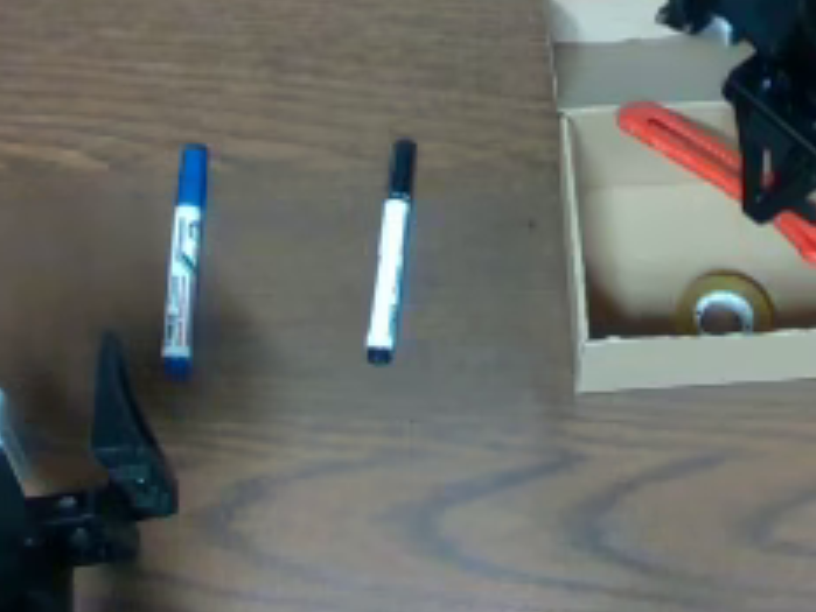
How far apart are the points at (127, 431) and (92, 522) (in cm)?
4.1
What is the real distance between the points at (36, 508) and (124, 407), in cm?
5.7
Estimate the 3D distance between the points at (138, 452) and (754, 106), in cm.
32.1
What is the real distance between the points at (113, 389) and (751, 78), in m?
0.327
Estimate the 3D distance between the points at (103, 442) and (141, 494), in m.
0.040
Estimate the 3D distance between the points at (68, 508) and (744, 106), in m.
0.354
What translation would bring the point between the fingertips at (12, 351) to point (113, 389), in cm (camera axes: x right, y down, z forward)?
5.7, 1.6, -3.3
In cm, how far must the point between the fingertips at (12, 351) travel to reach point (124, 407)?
8.0
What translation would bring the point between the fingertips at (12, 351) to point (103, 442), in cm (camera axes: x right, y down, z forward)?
5.9, 3.7, -5.7
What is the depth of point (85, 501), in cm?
68.9
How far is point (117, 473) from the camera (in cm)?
70.9
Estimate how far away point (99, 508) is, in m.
0.683
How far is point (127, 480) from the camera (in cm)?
70.7
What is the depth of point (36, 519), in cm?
67.9
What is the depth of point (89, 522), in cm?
68.6
